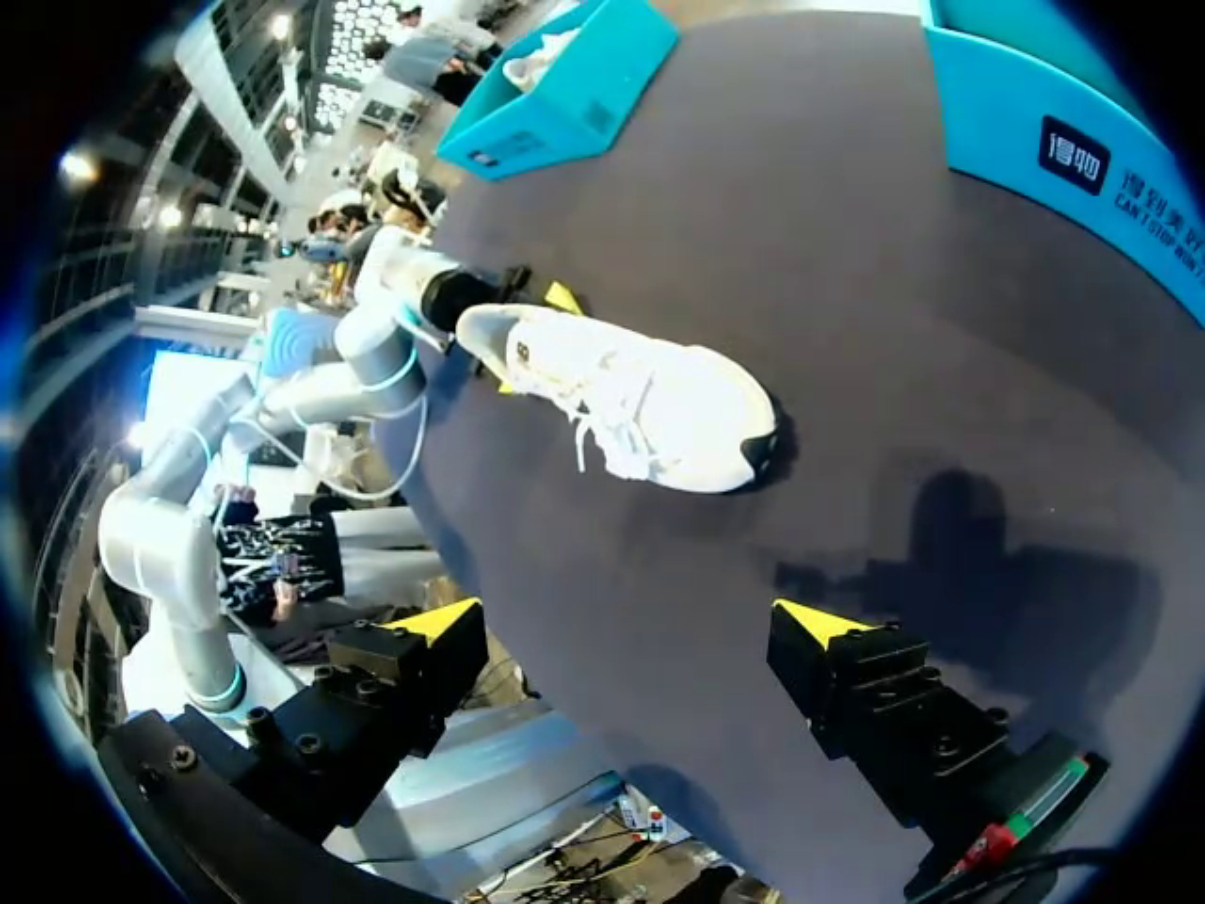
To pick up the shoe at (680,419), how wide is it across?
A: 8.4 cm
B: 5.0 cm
A
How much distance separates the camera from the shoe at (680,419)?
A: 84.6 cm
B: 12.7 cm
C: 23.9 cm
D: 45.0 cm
C
